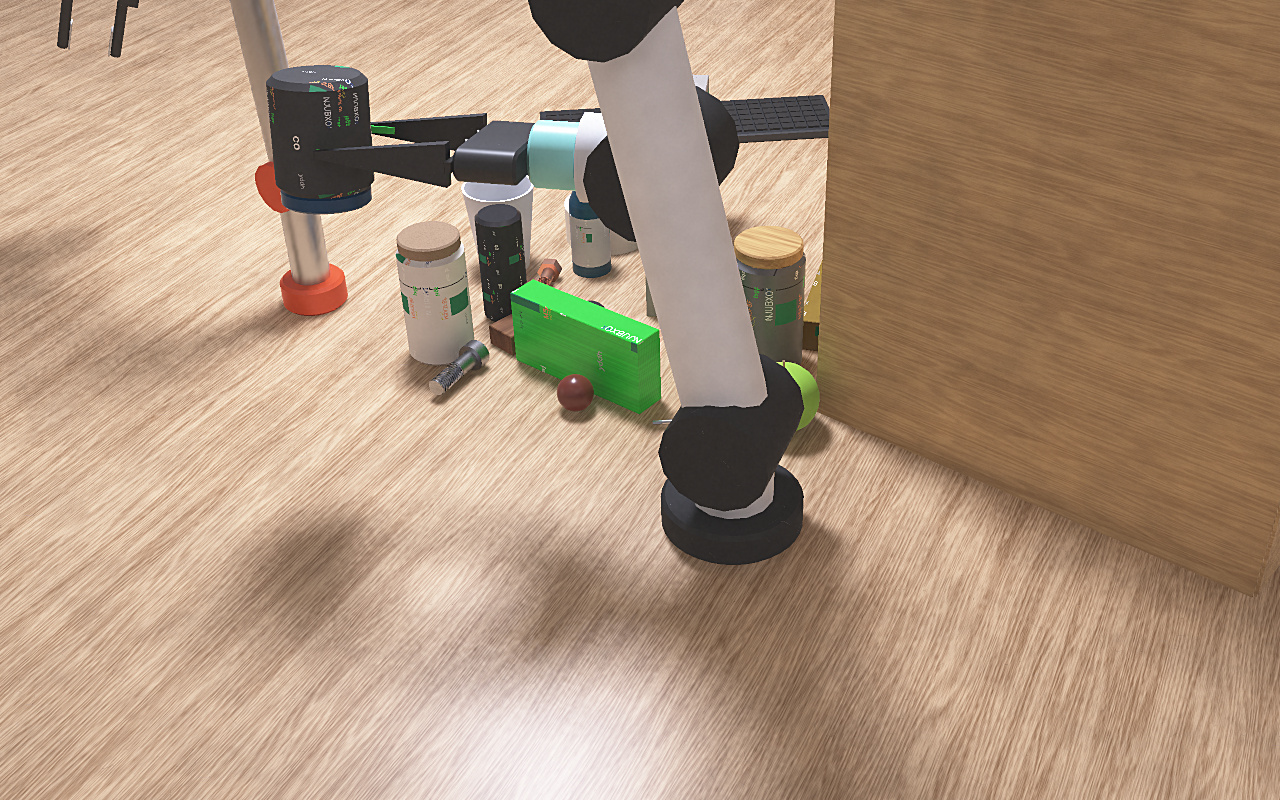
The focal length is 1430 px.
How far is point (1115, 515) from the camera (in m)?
1.319
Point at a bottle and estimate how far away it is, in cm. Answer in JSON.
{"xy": [588, 240], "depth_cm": 173.6}
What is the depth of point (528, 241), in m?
1.767
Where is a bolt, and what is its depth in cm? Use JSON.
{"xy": [549, 271], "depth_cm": 174.3}
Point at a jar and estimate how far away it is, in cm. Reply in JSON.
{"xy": [434, 291], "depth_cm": 155.0}
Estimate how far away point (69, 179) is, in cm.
204.5
